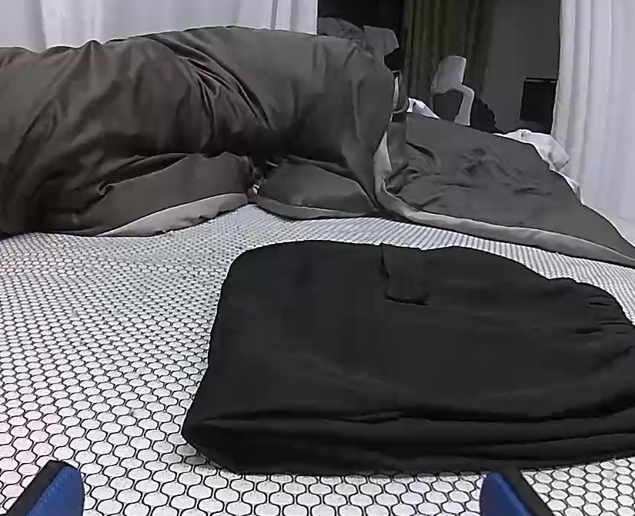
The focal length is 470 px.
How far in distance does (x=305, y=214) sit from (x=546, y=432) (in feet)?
2.071

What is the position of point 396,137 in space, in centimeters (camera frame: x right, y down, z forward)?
(15.8, -24.4, 91.4)

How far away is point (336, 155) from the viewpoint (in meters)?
0.910

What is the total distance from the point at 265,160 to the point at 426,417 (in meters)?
0.766

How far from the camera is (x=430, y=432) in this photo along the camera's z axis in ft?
0.671

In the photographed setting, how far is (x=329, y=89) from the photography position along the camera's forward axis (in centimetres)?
88.4

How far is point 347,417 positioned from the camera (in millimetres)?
205

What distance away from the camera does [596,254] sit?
0.726 meters

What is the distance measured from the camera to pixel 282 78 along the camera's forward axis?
85.6 centimetres

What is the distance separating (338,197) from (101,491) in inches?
27.71

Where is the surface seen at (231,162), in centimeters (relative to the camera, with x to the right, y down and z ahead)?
(-15.6, -18.0, 85.4)

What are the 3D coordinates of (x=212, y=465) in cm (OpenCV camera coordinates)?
(-5.1, 10.0, 21.0)

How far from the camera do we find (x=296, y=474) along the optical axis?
0.210 metres

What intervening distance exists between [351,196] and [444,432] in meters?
0.673

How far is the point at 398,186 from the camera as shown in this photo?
88.6cm

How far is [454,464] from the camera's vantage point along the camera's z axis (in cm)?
21.1
